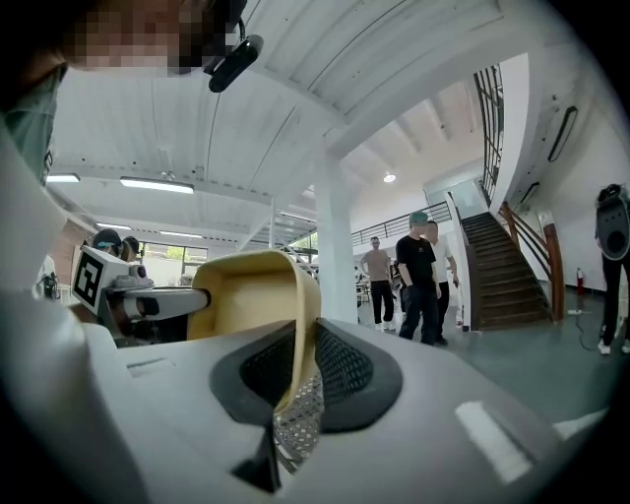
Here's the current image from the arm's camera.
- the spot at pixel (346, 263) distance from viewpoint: 51in
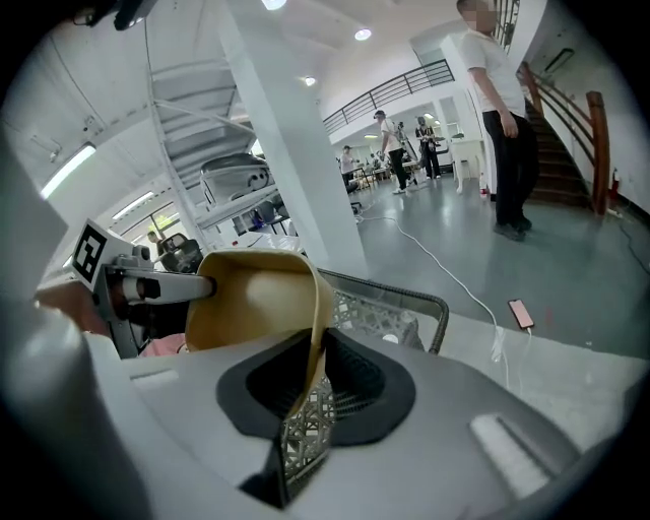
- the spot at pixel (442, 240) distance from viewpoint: 40in
